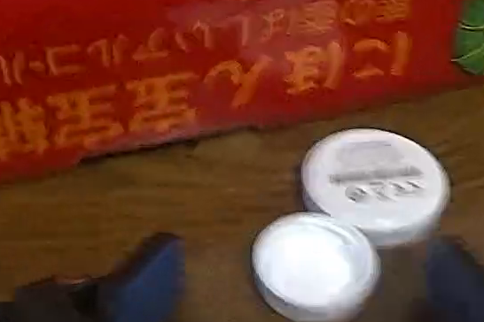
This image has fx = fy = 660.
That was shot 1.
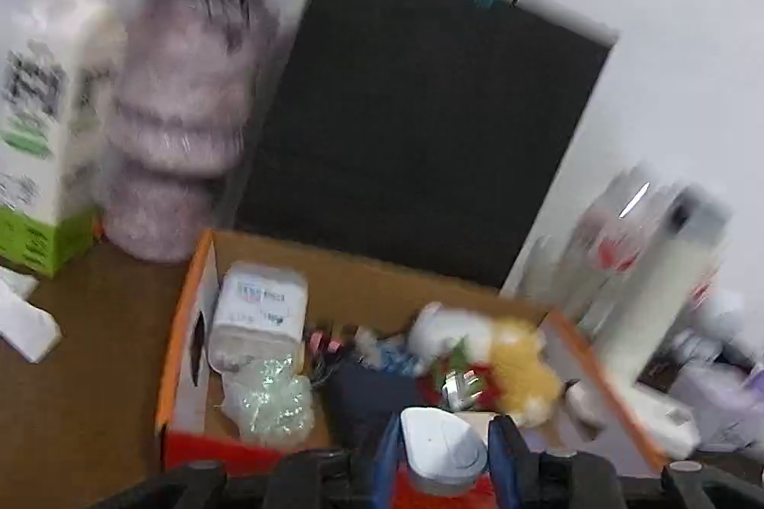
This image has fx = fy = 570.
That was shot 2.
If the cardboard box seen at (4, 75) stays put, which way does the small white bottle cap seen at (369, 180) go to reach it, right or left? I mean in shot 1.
Left
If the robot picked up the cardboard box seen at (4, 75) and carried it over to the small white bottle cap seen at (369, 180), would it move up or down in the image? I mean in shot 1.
Down
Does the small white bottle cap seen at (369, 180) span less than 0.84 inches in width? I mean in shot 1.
No
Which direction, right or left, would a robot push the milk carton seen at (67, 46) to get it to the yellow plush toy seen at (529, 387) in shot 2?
Right
